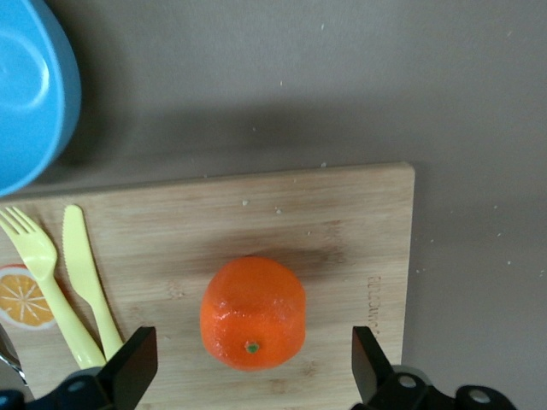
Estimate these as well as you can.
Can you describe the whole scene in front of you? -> A wooden board lies on a grey surface, with a whole orange fruit, a yellow fork and knife, and what looks like an orange slice on it. Part of a round blue dish shows in the top left corner, and my two dark gripper fingers are at the bottom edge.
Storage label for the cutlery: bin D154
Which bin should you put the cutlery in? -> The cutlery should go in bin D154.
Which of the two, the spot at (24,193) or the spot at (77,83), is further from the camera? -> spot at (24,193)
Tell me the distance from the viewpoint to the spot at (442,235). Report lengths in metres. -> 0.255
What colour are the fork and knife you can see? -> Pale yellow.
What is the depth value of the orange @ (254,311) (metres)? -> 0.196
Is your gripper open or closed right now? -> Open.
